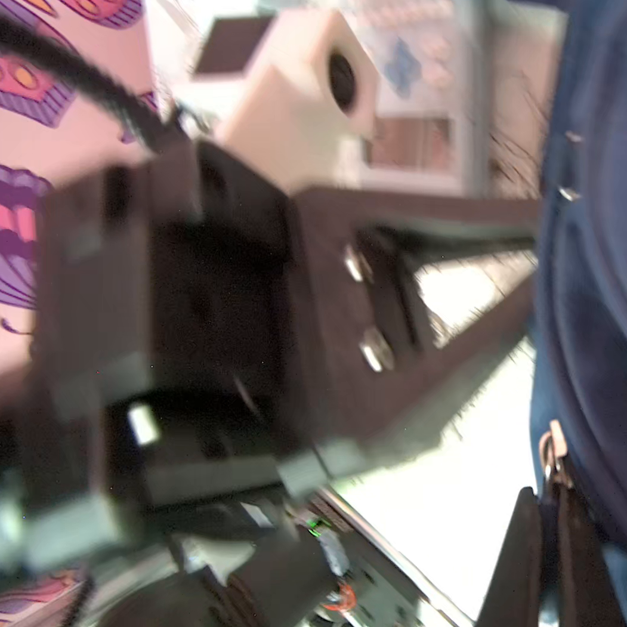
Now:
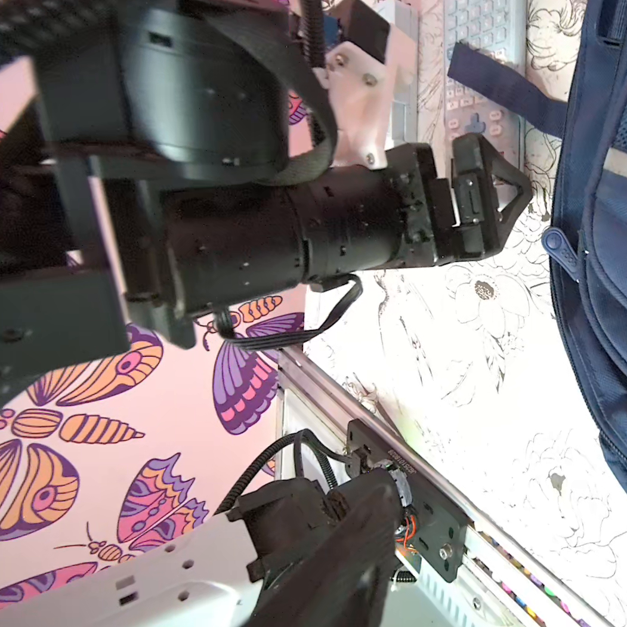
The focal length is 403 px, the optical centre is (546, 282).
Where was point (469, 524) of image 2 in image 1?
[424, 599]
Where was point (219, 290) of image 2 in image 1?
moved
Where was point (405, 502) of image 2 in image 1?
[339, 570]
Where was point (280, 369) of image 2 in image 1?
hidden
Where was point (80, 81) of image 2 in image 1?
moved
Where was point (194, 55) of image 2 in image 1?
moved
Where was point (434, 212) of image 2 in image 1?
moved
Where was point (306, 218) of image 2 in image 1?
moved
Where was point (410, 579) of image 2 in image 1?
out of view
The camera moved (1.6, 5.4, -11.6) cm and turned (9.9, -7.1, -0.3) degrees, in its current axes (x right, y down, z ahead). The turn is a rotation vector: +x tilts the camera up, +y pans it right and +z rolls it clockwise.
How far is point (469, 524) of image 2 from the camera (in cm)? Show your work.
Same point in image 1: (424, 599)
Lens distortion: small, but non-square pixels can throw off triangulation
Depth ≈ 38.1 cm
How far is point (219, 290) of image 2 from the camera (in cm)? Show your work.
Same point in image 1: it moved, so can't triangulate
Depth ≈ 16.9 cm
